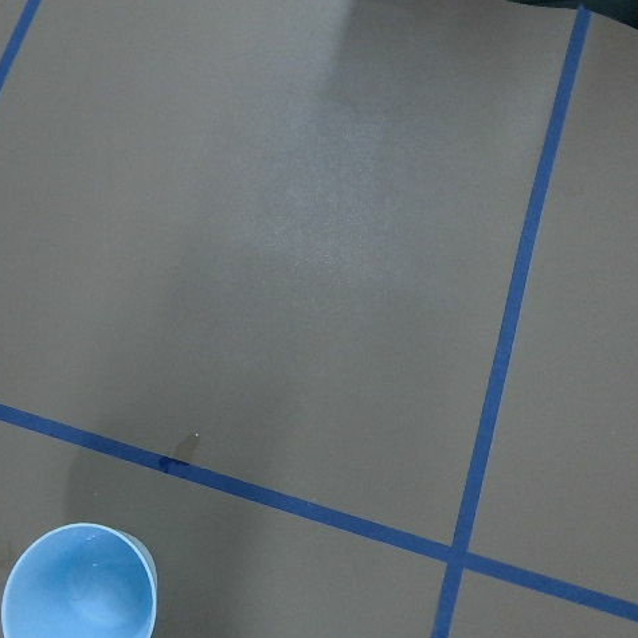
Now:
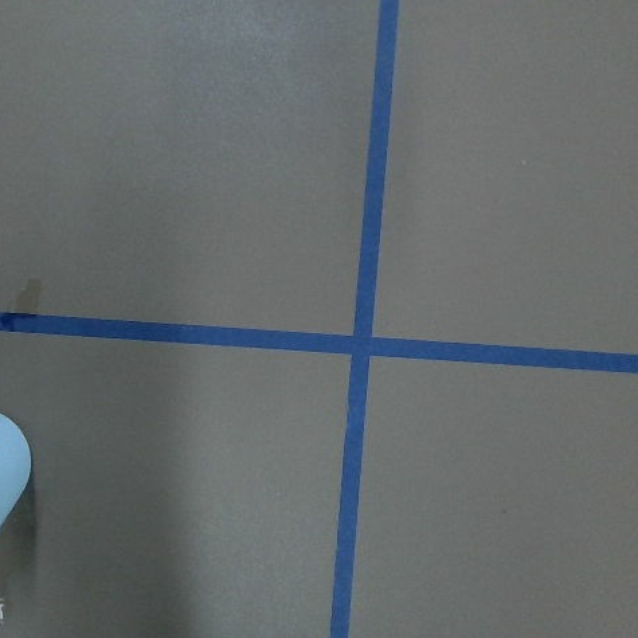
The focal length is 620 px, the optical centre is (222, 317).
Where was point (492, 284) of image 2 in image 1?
[577, 529]
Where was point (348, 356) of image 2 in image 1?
[444, 564]
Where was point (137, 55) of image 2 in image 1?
[316, 280]
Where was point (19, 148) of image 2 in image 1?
[208, 328]
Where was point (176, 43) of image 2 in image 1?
[347, 278]
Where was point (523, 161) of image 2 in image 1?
[614, 431]
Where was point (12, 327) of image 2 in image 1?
[167, 469]
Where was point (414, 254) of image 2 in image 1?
[513, 488]
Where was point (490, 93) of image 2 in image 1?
[593, 370]
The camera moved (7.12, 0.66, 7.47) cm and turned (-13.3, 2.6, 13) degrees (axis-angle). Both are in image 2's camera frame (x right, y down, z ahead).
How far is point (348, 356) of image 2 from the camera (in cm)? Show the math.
Match in image 1: (444, 564)
Lens distortion: small
Without the rotation = (444, 564) rotated by (13.3, -2.6, -13) degrees = (433, 359)
Parallax in x = 433 - 348 = 85 px
Pixels from centre = 433 - 222 = 211 px
Depth = (focal length · move right - pixels from centre · move ahead) / parallax = (620 · 7.12 - 211 · 7.47) / 85 = (4414.4 - 1576.17) / 85 = 2838.23 / 85 = 33.4 cm
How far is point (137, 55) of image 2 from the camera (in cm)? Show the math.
Match in image 1: (316, 280)
Lens distortion: small
Without the rotation = (316, 280) rotated by (13.3, -2.6, -13) degrees = (263, 114)
Parallax in x = 263 - 137 = 126 px
Pixels from centre = 263 - 222 = 41 px
Depth = (focal length · move right - pixels from centre · move ahead) / parallax = (620 · 7.12 - 41 · 7.47) / 126 = (4414.4 - 306.27) / 126 = 4108.13 / 126 = 32.6 cm
